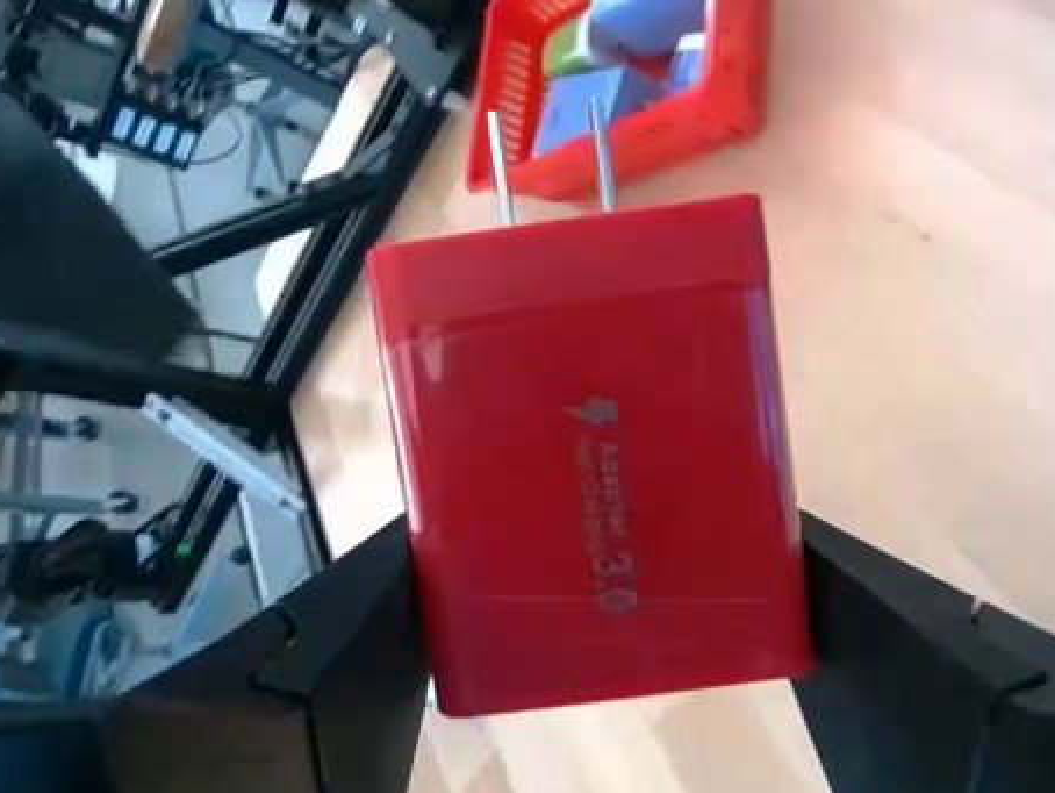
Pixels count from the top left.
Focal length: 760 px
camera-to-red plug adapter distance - 8.5 cm.
